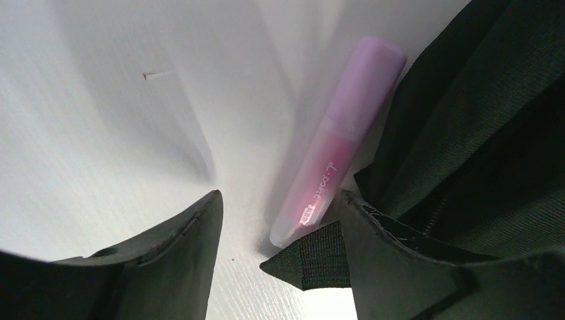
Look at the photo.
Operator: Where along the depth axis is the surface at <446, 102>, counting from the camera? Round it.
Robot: 5 in
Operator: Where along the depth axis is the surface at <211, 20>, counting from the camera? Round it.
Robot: 5 in
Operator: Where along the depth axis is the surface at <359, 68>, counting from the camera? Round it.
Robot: 5 in
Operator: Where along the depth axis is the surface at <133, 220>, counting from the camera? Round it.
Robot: 6 in
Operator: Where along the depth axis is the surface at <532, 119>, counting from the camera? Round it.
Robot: 4 in
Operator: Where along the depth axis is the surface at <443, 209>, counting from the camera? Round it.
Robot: 5 in
